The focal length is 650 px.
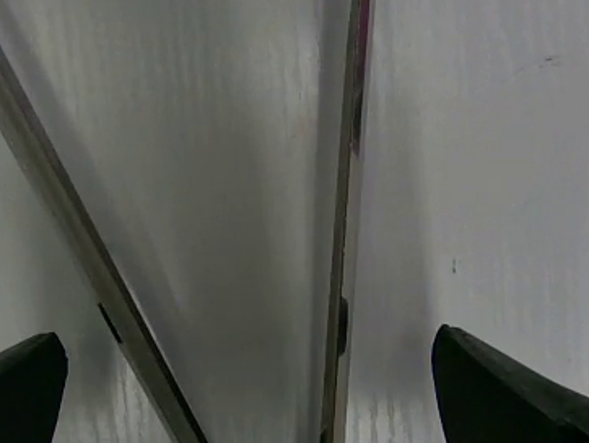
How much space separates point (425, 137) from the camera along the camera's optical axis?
157 mm

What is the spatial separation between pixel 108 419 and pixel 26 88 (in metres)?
0.084

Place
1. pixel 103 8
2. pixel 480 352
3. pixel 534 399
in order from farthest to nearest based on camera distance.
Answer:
pixel 103 8 → pixel 480 352 → pixel 534 399

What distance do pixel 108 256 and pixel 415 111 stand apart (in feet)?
0.269

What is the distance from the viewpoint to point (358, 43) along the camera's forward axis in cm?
15.4

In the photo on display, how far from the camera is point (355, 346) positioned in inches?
6.41

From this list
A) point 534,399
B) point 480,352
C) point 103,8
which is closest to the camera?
point 534,399

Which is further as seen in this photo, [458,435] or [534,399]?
[458,435]

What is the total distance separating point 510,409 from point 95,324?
101 millimetres

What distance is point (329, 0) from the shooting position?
0.152m

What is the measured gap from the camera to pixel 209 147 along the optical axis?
15.5cm

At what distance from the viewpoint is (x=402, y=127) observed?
157 millimetres

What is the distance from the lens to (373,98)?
0.155 m

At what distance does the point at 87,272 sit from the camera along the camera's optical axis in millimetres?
156

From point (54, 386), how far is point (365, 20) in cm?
10.9

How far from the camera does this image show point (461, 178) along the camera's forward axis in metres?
0.159

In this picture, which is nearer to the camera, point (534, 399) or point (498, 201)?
point (534, 399)

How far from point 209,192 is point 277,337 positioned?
0.131 feet

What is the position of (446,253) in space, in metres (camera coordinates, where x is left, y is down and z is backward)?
(-0.038, 0.008, -0.161)

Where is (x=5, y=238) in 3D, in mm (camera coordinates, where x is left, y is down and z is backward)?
(71, 4, -154)

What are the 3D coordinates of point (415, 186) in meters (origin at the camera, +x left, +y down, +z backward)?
(-0.029, -0.008, -0.158)

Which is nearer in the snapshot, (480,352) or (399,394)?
(480,352)

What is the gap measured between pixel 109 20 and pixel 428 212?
8.8cm
